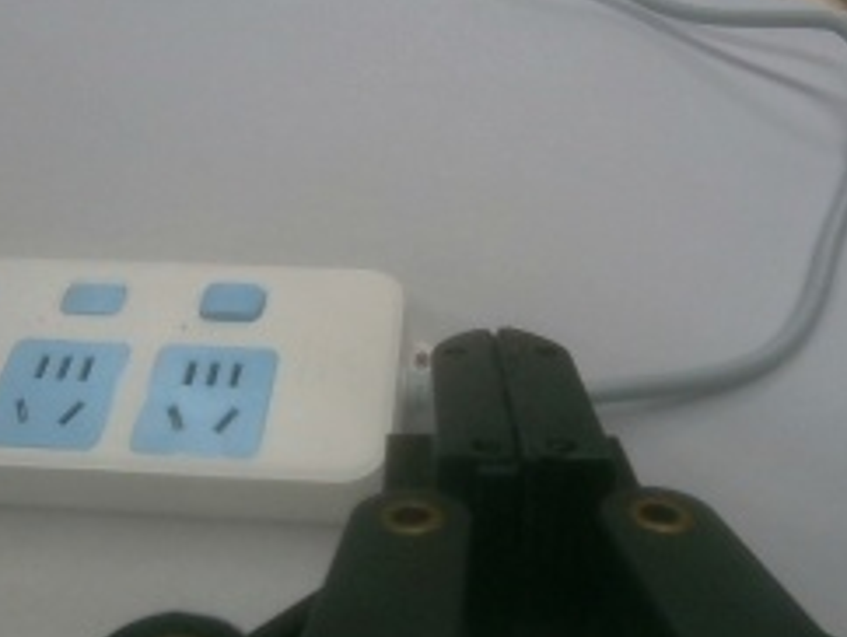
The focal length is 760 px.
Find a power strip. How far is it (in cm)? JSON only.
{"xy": [141, 386], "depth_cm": 20.7}
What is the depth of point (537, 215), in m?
0.29
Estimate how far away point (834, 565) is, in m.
0.21
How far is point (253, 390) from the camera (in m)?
0.20
